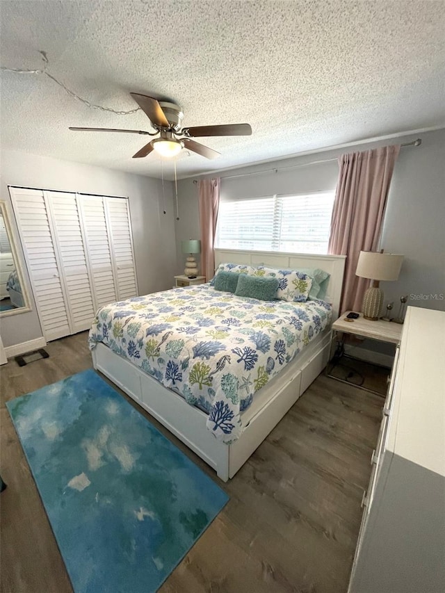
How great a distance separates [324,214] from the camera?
9.42ft

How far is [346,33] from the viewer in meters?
1.10

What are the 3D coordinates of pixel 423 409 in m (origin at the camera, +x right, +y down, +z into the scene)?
(0.74, 0.42, 0.85)

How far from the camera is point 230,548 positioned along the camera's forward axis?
1.19 metres

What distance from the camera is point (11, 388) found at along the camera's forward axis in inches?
94.0

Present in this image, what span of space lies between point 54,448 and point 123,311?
1.15 meters

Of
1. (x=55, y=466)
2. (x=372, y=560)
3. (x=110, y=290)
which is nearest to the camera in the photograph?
(x=372, y=560)

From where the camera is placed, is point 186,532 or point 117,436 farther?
point 117,436

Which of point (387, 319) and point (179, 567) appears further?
point (387, 319)

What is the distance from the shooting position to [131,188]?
12.7ft

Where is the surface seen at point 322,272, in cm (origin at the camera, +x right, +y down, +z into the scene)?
(120, -28, 278)

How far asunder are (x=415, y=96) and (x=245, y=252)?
7.30 ft

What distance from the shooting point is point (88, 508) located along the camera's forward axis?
1.35 meters

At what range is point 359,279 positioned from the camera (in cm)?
263

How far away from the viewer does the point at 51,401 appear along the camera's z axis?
219cm

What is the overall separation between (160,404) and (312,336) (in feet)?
4.89

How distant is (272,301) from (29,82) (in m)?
2.56

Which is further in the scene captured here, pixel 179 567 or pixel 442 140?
pixel 442 140

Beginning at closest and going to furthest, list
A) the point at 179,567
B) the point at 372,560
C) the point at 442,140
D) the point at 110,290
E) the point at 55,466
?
the point at 372,560 < the point at 179,567 < the point at 55,466 < the point at 442,140 < the point at 110,290

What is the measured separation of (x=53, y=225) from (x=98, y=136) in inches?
58.0

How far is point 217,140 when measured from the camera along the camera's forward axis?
244 centimetres

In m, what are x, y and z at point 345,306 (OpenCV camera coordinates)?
(1.46, 0.12, 2.75)

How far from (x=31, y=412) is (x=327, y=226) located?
3.64 metres
